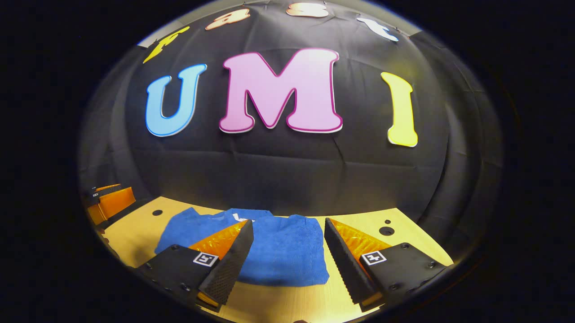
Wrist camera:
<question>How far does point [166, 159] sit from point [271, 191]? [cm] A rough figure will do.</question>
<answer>46 centimeters</answer>
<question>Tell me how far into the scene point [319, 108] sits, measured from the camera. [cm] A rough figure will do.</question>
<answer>35 centimeters</answer>
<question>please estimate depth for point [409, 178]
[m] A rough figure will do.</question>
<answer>0.40 meters</answer>
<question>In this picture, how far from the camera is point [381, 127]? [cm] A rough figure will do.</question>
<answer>36 centimeters</answer>
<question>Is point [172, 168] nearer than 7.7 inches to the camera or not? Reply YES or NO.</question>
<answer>NO</answer>
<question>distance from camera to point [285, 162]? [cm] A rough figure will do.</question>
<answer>41 centimeters</answer>
